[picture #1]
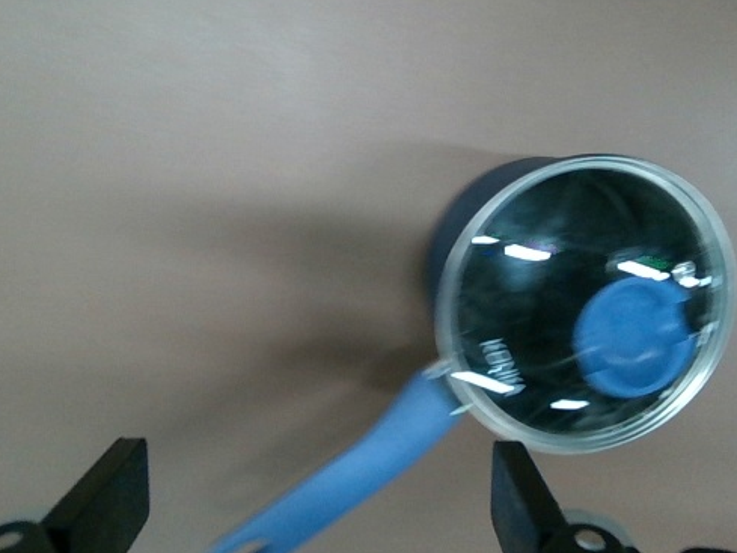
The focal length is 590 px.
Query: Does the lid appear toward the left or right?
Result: Right
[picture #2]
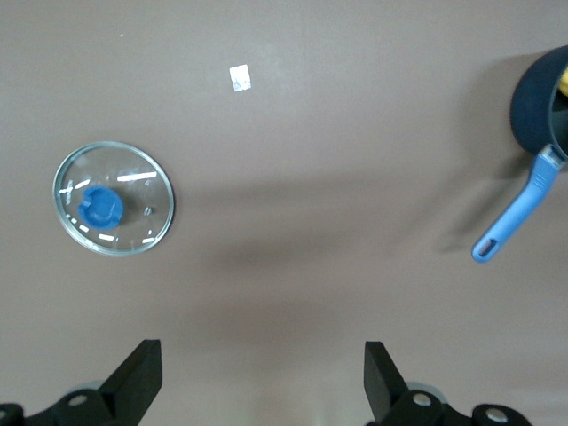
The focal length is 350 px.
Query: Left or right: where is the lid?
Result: Left
